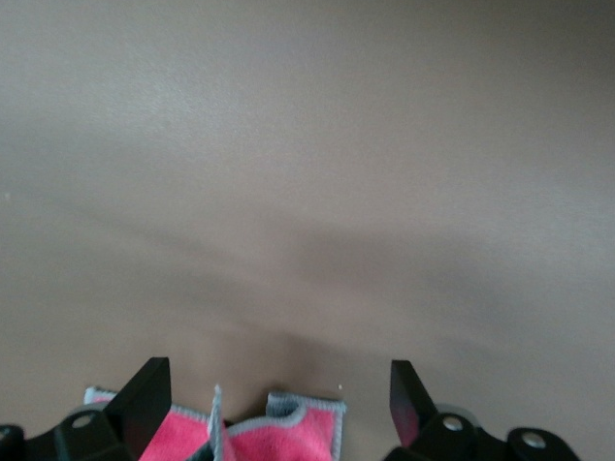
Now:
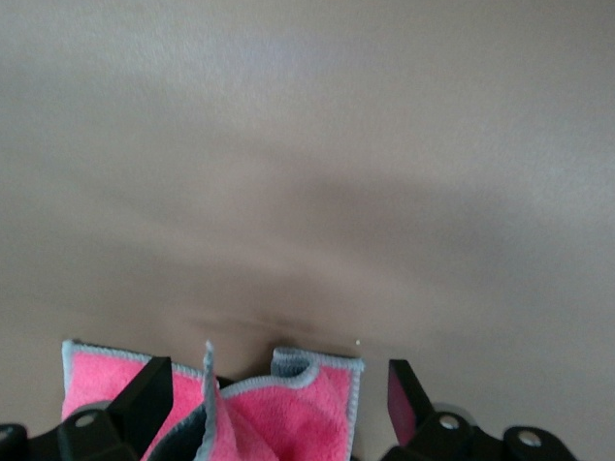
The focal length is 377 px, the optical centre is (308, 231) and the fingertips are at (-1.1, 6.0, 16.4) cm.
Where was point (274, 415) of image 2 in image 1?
[268, 452]
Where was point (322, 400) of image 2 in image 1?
[309, 438]
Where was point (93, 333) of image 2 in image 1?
[112, 380]
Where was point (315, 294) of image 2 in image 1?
[304, 346]
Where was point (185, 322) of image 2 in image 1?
[193, 370]
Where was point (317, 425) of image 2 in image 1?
out of view
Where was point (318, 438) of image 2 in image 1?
out of view
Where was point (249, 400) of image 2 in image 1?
[247, 439]
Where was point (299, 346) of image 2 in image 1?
[290, 390]
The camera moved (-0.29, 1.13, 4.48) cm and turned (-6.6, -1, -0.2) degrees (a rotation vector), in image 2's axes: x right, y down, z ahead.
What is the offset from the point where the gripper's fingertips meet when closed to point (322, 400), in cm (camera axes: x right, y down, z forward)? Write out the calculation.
Same point in image 1: (309, 438)
Lens distortion: small
Without the rotation = (309, 438) rotated by (6.6, 1, 0.2) degrees = (315, 385)
Parallax in y = 385 - 400 = -15 px
Pixels from centre = 385 - 231 = 154 px
Depth = (focal length · move down - pixels from centre · move ahead) / parallax = (377 · 1.13 - 154 · 4.48) / (-15) = (426.01 - 689.92) / (-15) = -263.91 / (-15) = 17.6 cm
Right of the camera = (x - centre x) · depth / focal length = (322 - 308) · 17.6 / 377 = 0.7 cm
Down from the camera = (y - centre y) · depth / focal length = (400 - 231) · 17.6 / 377 = 7.9 cm
Offset = (right, down, depth) - fingertips = (0.7, 7.9, 17.6) - (-1.1, 6.0, 16.4) = (1.8, 1.9, 1.2) cm
Between the fingers? no
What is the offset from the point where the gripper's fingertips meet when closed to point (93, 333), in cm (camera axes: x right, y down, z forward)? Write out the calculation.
Same point in image 1: (112, 380)
Lens distortion: small
Without the rotation = (112, 380) rotated by (6.6, 1, 0.2) degrees = (127, 330)
Parallax in x = 127 - 93 = 34 px
Pixels from centre = 127 - 308 = -181 px
Depth = (focal length · move right - pixels from centre · move ahead) / parallax = (377 · (-0.29) - (-181) · 4.48) / 34 = (-109.33 - (-810.88)) / 34 = 701.55 / 34 = 20.6 cm
Right of the camera ≈ -11.9 cm
Down from the camera ≈ 5.7 cm
Offset = (right, down, depth) - fingertips = (-11.9, 5.7, 20.6) - (-1.1, 6.0, 16.4) = (-10.8, -0.3, 4.2) cm
Between the fingers? no
